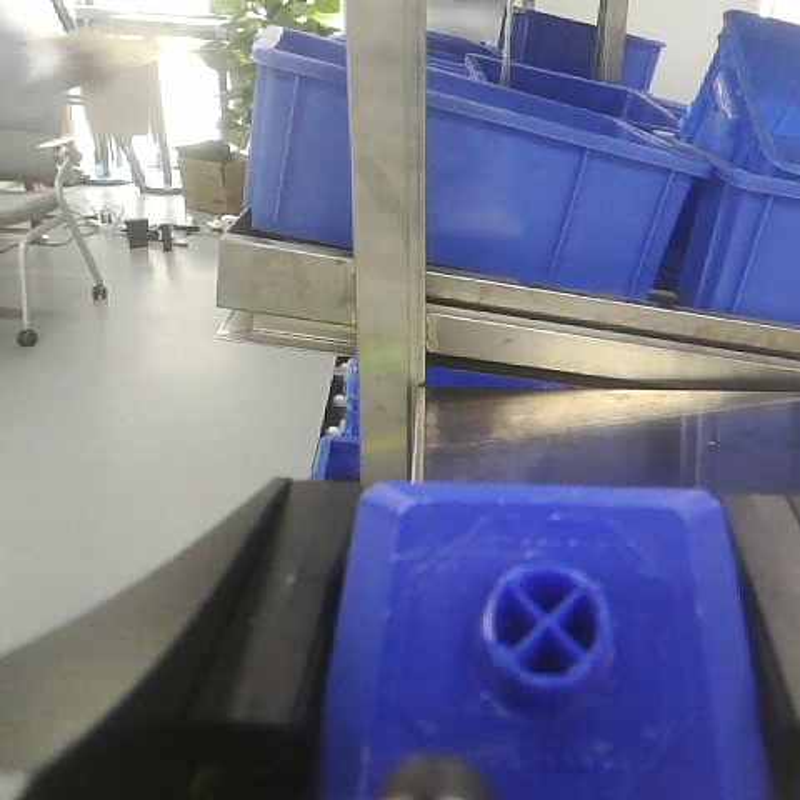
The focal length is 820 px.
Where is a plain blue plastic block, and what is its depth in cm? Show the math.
Position in the image: (542, 634)
Opposite edges: (335, 641), (747, 641)
Apparent span = 747 - 335 = 412 px
Real span ≈ 4.2 cm
Depth = focal length · real span / apparent span = 820 · 4.2 / 412 = 8.4 cm
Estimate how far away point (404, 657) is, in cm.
7.9
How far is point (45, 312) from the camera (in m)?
2.85
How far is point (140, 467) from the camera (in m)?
1.95
